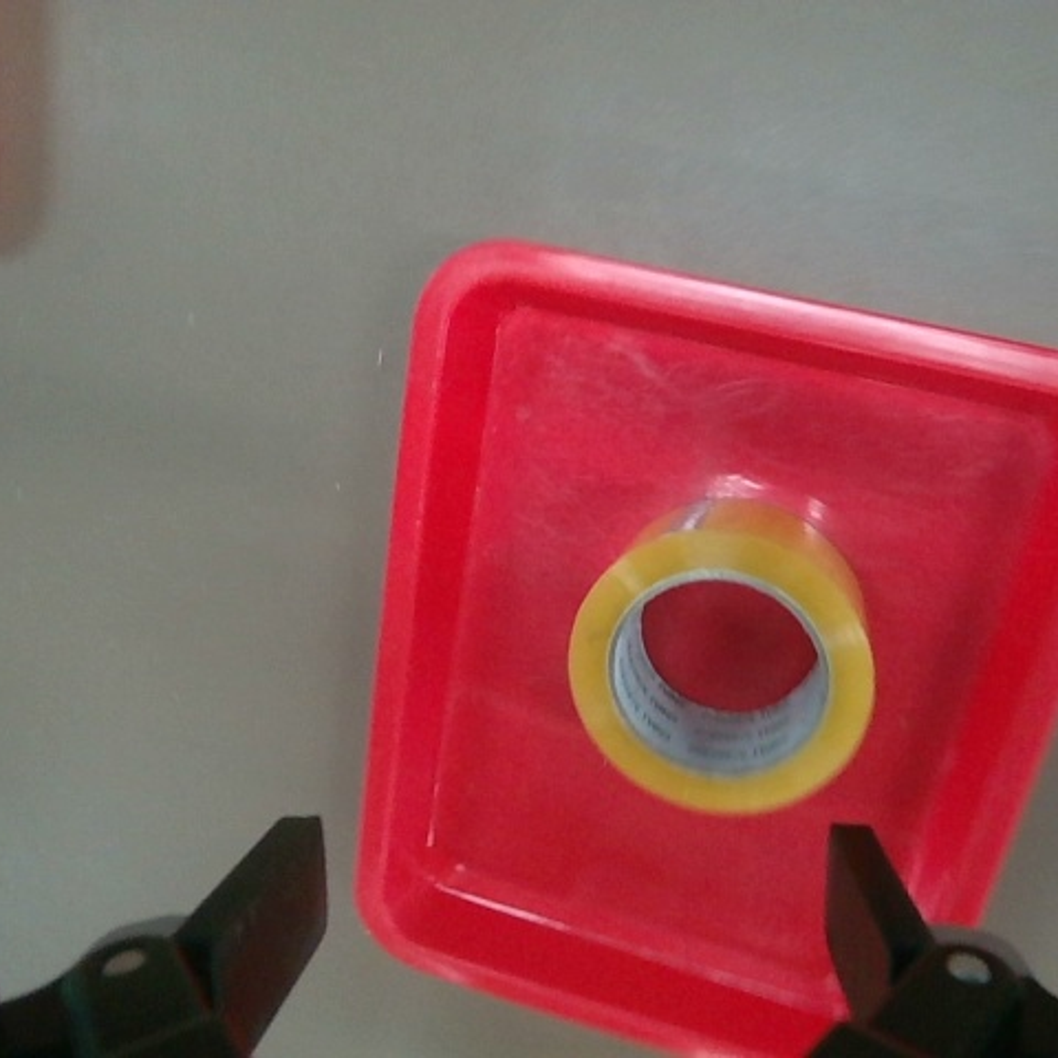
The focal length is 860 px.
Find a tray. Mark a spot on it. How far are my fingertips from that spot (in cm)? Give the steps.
Where the fingertips would meet: at (584, 843), depth ≈ 16.4 cm
Tray: at (594, 441), depth ≈ 34.8 cm
Ahead = object depth − fingertip depth = 34.8 − 16.4 = 18.4 cm
Right of the fingertips ≈ -0.8 cm
Down from the fingertips ≈ -9.7 cm
Straight-line distance = √(ahead² + right² + down²) = √(18.4² + (-0.8)² + (-9.7)²) = 20.8 cm
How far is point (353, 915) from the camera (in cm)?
44.2
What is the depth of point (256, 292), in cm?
36.2
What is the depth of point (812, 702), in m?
0.324
